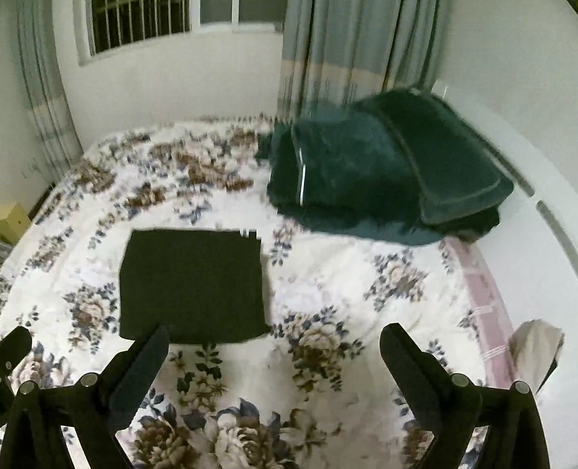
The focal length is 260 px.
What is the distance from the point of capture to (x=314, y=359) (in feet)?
1.616

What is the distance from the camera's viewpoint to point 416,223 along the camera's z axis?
72.3cm

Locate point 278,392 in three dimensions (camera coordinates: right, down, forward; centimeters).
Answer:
(-1.6, 31.2, 43.6)

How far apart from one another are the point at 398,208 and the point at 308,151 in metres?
0.316

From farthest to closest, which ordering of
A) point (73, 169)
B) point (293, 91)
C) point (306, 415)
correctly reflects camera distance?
point (293, 91), point (73, 169), point (306, 415)

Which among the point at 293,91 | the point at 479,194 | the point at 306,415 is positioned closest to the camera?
the point at 306,415

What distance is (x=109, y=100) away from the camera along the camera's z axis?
119.4 cm

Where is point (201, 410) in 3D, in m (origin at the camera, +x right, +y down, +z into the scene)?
(-0.165, 0.338, 0.383)

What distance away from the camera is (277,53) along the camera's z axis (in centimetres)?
114.2

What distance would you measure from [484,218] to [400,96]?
57.3cm

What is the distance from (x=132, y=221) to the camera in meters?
0.686

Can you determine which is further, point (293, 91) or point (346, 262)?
point (293, 91)

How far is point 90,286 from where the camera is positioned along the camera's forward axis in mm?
514

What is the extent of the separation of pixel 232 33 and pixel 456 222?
1387 mm

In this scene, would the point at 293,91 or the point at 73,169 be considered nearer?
the point at 73,169

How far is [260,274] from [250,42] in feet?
4.196

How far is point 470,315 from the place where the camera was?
1.931 feet

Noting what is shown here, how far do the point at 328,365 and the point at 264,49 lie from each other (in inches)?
57.17

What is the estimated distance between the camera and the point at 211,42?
3.503ft

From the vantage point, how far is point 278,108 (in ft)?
4.284

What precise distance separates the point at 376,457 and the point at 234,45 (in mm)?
1729

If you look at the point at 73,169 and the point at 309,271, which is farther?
the point at 73,169

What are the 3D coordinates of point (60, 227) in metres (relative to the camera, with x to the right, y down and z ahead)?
(-0.803, -0.043, 0.633)
